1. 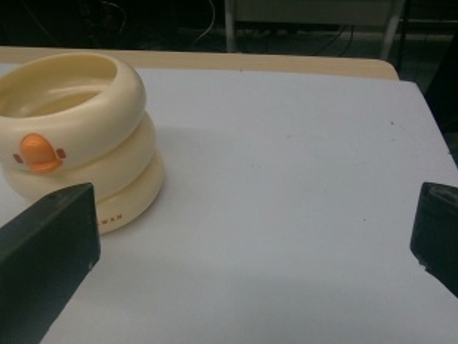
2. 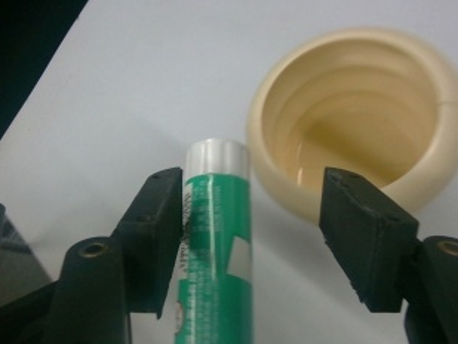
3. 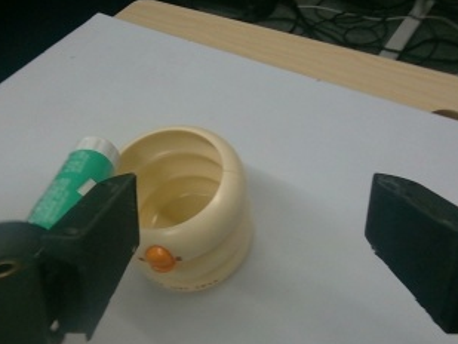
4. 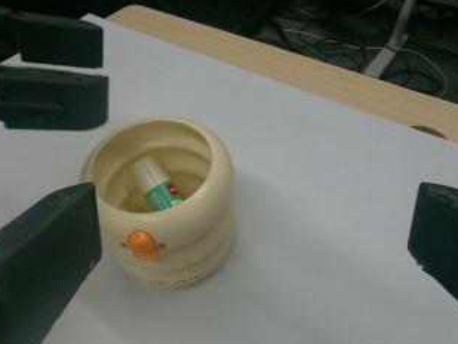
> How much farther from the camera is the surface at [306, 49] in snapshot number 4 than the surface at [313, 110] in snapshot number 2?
1.343 m
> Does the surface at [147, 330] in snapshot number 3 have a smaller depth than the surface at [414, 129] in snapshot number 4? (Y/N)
Y
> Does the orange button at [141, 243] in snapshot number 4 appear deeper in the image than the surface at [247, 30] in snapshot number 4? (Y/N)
N
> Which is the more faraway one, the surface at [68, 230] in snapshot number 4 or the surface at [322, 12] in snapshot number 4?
the surface at [322, 12] in snapshot number 4
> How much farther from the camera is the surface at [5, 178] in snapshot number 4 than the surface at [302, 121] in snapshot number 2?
0.090 m
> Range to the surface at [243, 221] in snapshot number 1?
0.237 m
